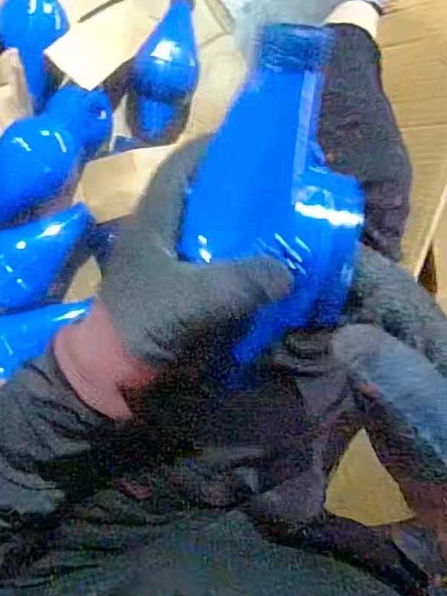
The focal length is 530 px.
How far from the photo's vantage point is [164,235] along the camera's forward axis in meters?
0.264

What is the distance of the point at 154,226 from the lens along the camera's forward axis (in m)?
0.267

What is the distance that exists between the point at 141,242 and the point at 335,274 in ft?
0.310

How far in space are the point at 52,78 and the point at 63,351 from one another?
1.686 ft

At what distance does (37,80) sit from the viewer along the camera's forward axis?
628mm

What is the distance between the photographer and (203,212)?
259mm

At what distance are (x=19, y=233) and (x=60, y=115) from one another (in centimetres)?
13.4

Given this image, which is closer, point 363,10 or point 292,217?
point 292,217

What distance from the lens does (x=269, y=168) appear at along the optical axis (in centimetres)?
24.9

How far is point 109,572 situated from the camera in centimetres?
29.7

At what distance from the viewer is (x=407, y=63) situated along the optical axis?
0.600 m

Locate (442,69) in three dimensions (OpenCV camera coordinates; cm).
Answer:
(22.3, -23.6, 57.1)

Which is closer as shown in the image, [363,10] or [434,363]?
[434,363]

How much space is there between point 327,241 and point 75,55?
58.3 cm

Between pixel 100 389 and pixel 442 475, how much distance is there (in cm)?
16.2

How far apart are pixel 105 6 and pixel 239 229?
1.974 ft

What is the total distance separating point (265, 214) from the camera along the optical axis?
25.3cm

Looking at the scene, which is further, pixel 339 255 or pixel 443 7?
pixel 443 7

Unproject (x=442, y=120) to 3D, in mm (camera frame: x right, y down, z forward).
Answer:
(212, -176, 546)

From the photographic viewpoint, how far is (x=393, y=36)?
24.50 inches

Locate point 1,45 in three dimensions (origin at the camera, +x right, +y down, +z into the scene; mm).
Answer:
(-278, -316, 634)
